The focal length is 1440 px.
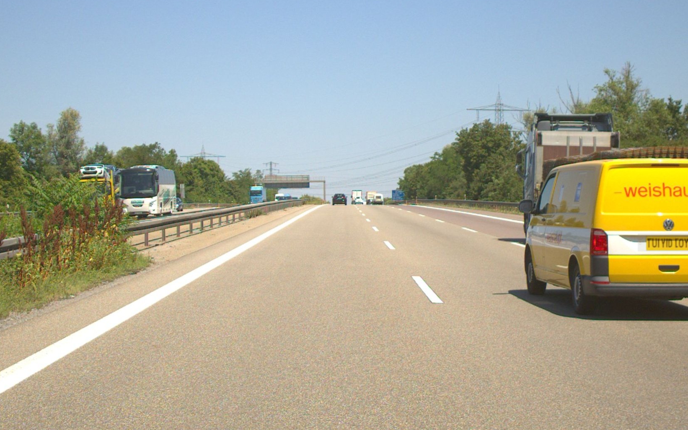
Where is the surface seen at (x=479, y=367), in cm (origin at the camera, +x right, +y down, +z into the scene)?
(117, 131, 1241)

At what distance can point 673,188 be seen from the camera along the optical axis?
1585cm

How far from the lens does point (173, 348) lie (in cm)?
1373

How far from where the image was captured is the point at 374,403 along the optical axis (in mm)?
10351

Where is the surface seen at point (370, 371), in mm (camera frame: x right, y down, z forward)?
(217, 1305, 12019)

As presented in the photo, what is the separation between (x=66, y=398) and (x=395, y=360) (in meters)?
3.53

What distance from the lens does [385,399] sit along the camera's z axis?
34.1 feet

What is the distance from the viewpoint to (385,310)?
18079 mm

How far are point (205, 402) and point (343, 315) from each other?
7.17m

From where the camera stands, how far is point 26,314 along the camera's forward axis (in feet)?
59.1

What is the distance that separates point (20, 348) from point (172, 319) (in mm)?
3258

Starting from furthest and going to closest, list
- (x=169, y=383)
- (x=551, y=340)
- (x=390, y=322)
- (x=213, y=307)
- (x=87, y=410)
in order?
(x=213, y=307)
(x=390, y=322)
(x=551, y=340)
(x=169, y=383)
(x=87, y=410)

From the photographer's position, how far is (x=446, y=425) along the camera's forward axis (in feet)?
30.6

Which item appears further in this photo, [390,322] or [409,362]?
[390,322]

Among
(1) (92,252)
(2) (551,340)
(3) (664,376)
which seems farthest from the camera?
(1) (92,252)

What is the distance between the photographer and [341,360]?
503 inches

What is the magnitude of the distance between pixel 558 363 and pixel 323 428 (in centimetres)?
421

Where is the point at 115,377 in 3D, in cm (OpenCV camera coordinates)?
(-183, 129, 1151)

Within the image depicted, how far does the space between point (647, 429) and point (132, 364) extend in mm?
4946

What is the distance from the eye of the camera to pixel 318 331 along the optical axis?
50.6 ft

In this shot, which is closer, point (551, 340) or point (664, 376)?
point (664, 376)

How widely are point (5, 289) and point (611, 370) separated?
898 centimetres

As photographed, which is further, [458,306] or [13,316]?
[458,306]
